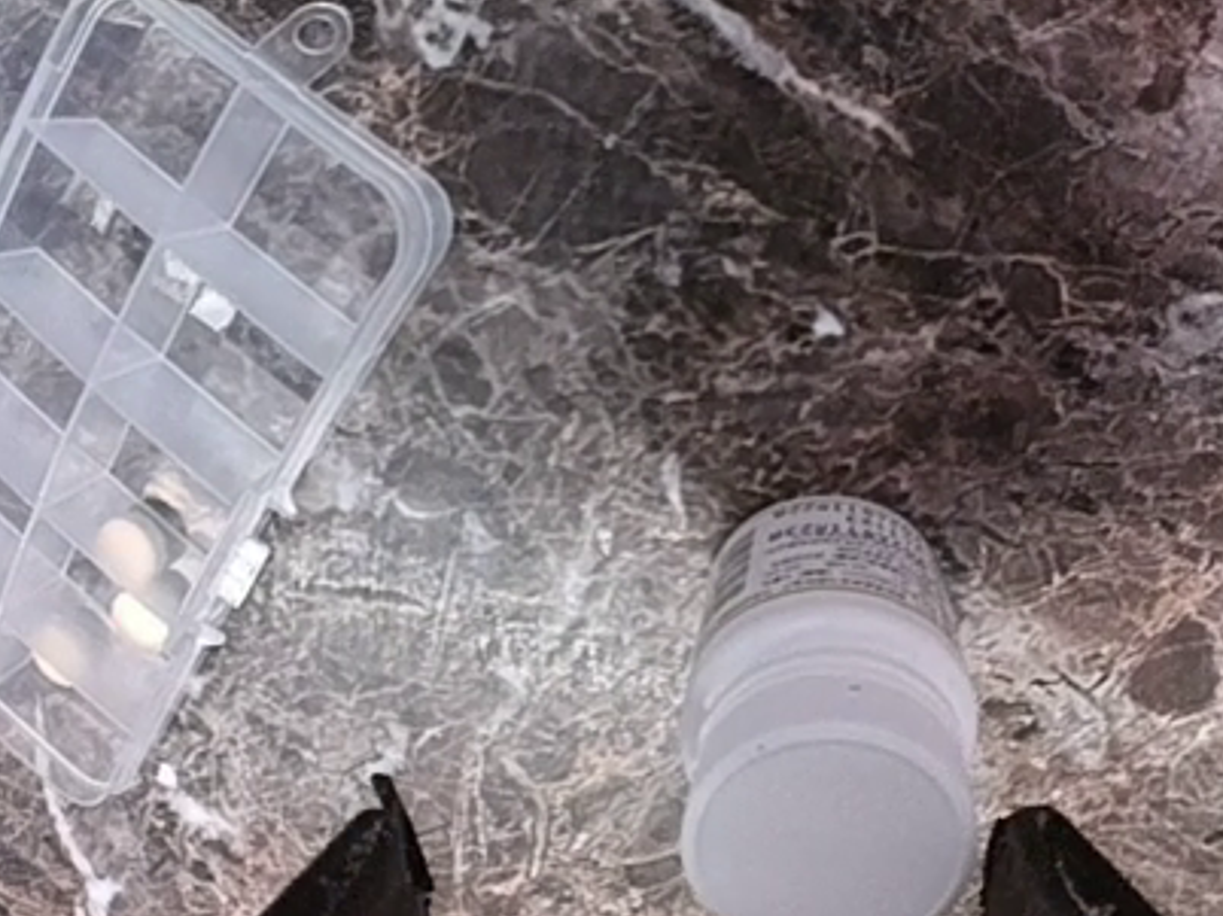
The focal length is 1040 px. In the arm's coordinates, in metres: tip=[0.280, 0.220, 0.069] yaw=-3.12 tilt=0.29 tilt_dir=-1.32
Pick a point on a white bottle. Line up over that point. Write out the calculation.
White bottle: pixel (829, 713)
Where the gripper would land: (705, 866)
Gap right in the picture ≈ 0.011 m
Gap up in the picture ≈ 0.018 m
Picture right, in the arm's axes = (cos(yaw), sin(yaw)) = (cos(-3.12), sin(-3.12)) = (-1.000, -0.022)
Picture up, in the arm's axes = (-sin(yaw), cos(yaw)) = (0.022, -1.000)
Move = gap right × picture right + gap up × picture up = 0.011 × (-1.000, -0.022) + 0.018 × (0.022, -1.000) = (-0.011, -0.018) m
Target = tip + move = (0.280, 0.220) + (-0.011, -0.018) = (0.269, 0.202) m
Distance to move = √((-0.011)² + (-0.018)²) = 0.021 m
Lined up before moving (within 0.02 m)? 0.021 ≥ 0.02, so no
